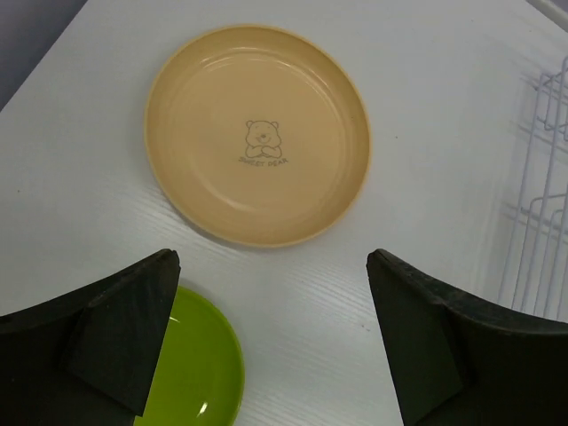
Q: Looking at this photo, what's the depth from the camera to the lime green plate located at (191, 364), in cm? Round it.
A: about 28 cm
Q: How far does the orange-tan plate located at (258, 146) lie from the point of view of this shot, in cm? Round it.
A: about 31 cm
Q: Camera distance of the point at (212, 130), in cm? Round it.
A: about 30 cm
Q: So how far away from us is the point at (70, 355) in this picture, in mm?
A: about 77 mm
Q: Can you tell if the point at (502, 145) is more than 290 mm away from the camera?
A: yep
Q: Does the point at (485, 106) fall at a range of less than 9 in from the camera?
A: nope
